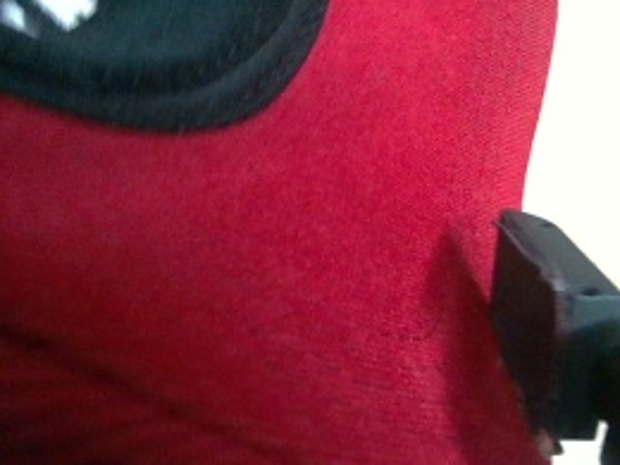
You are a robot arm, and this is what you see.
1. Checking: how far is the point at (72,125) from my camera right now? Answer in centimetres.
roughly 8 centimetres
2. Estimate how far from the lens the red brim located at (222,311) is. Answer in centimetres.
roughly 8 centimetres
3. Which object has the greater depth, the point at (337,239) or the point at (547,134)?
the point at (547,134)
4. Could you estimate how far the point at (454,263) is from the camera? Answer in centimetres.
roughly 10 centimetres
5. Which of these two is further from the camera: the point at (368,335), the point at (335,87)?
the point at (335,87)
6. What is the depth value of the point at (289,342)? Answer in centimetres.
roughly 8 centimetres
